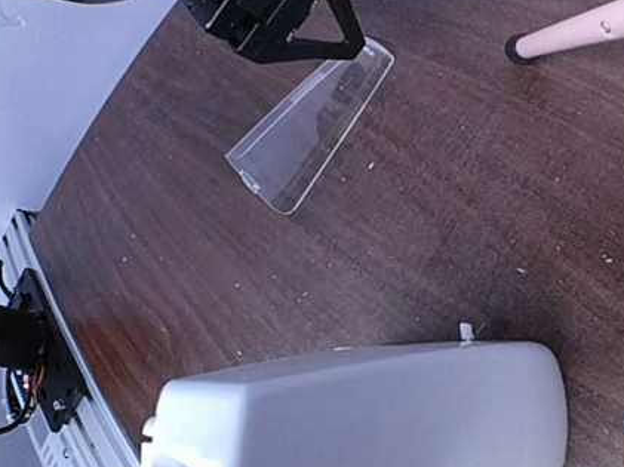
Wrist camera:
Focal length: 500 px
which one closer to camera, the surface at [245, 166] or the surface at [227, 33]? The surface at [227, 33].
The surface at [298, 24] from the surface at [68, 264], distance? About 0.380 m.
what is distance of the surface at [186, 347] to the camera About 0.367 m.
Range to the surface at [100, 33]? About 0.540 m.
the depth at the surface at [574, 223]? About 0.246 m.
